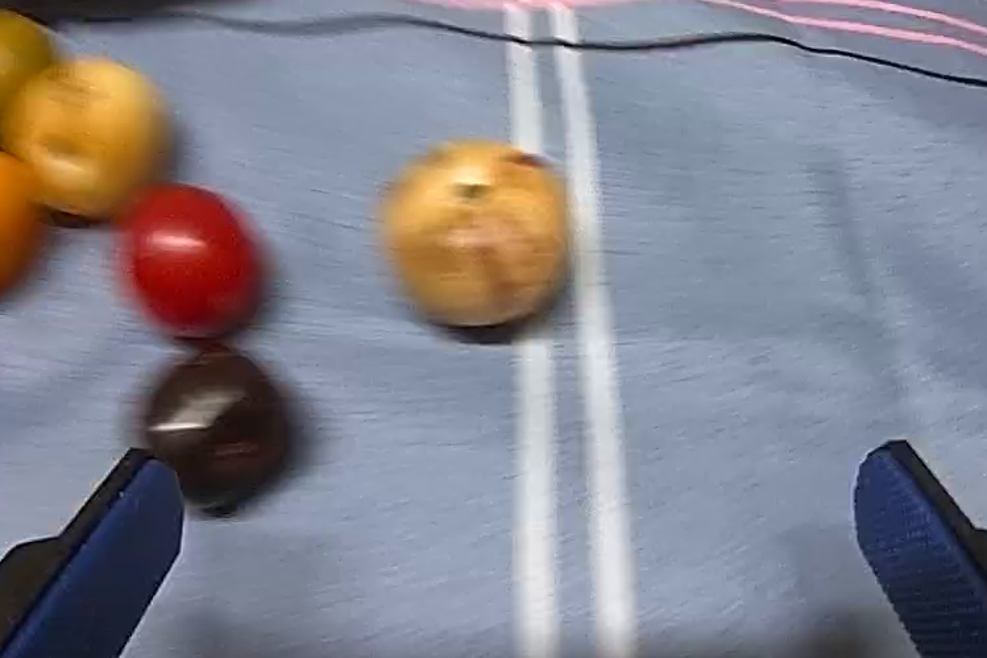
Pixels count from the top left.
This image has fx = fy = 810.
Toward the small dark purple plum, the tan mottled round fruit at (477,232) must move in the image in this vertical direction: down.
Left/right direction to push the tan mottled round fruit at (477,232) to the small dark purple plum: left.
